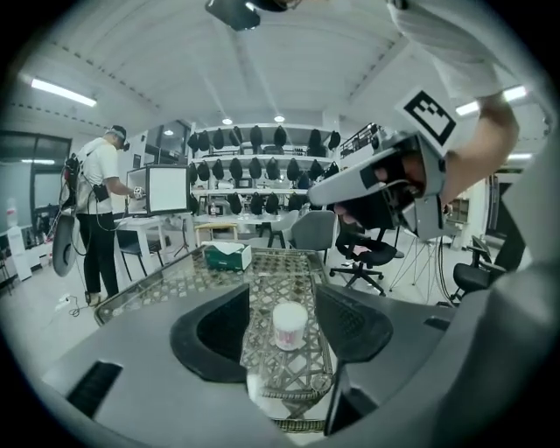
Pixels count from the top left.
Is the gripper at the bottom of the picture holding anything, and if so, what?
Nothing clearly gripped

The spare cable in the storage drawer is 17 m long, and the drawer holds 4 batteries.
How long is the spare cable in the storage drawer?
17 m

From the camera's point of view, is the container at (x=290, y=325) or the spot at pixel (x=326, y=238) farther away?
My answer is the spot at pixel (x=326, y=238).

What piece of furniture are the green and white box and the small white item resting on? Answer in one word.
Table

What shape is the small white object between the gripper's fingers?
Roughly cylindrical

